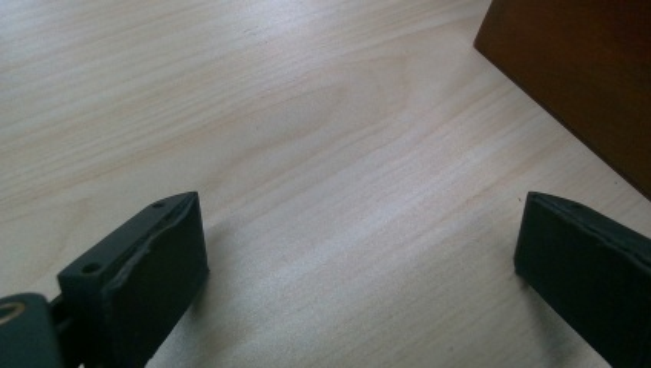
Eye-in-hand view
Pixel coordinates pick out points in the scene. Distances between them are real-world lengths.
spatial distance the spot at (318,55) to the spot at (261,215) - 73 millimetres
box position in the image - (584,69)
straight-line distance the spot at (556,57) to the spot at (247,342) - 132 millimetres
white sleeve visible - no
